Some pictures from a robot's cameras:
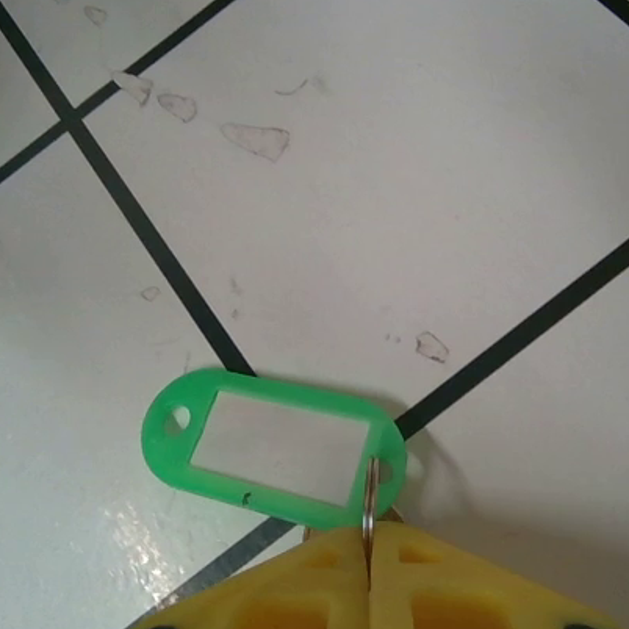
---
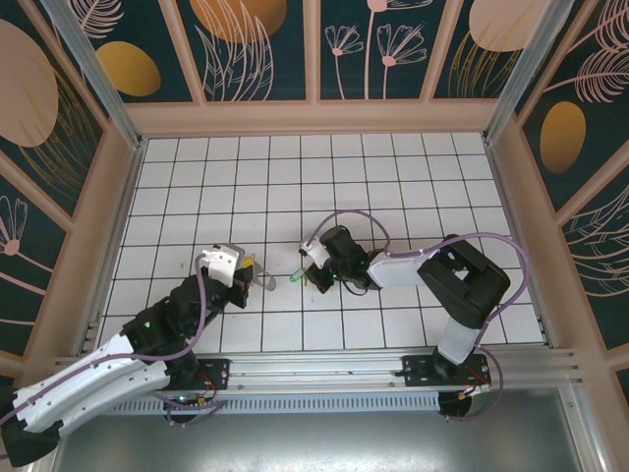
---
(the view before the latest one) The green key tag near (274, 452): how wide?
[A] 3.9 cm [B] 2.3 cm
B
